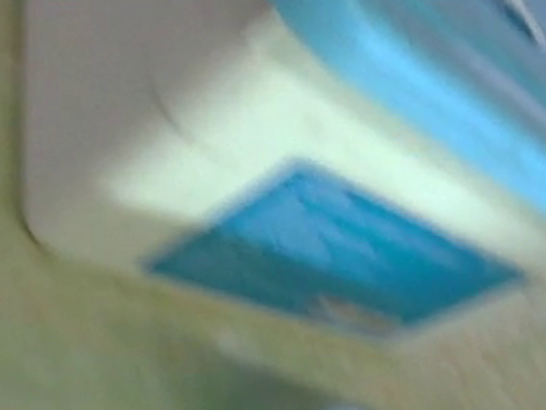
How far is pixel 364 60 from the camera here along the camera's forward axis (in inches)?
8.59

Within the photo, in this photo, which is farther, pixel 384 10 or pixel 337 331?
pixel 337 331

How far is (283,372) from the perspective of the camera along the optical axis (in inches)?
15.74

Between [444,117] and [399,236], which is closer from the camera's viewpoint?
[444,117]

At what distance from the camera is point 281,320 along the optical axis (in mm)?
422

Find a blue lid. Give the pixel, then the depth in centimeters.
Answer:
[382, 6], 22.1 centimeters

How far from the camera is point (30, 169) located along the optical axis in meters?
0.318

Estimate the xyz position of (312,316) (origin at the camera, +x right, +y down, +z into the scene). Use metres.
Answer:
(0.021, 0.060, 0.410)

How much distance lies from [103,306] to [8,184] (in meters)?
0.067

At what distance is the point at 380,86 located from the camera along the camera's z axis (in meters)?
0.227

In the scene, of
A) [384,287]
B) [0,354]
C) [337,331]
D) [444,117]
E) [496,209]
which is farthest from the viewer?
[337,331]

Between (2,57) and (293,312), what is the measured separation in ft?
0.637

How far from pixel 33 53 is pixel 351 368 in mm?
250

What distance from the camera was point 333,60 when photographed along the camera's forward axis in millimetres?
216

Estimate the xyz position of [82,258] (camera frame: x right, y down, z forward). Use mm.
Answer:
(-84, 23, 329)

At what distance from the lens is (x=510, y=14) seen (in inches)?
14.14

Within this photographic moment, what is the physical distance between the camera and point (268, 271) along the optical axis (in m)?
0.357

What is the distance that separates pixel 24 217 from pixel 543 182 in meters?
0.210
